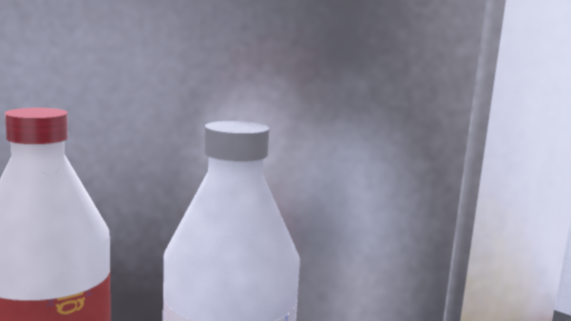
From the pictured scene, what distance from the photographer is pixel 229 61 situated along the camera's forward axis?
0.37 metres

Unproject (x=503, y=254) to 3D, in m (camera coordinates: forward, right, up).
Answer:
(0.376, 0.122, -0.053)

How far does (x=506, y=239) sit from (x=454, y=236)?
7.5 centimetres

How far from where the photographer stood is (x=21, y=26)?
1.542ft

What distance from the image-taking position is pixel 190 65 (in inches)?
15.29

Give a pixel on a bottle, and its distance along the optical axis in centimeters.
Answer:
(230, 291), 28.9 centimeters

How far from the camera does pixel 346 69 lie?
0.33 m

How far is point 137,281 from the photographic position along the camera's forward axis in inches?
17.58

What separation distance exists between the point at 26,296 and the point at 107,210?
0.15 metres

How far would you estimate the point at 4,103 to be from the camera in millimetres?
498

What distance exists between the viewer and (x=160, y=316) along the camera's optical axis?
1.443 ft

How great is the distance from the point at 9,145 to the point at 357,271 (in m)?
0.31

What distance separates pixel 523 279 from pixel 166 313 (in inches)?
9.70

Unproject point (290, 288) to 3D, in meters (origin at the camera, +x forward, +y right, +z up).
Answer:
(0.307, 0.002, -0.060)

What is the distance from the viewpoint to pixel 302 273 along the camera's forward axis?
369 millimetres
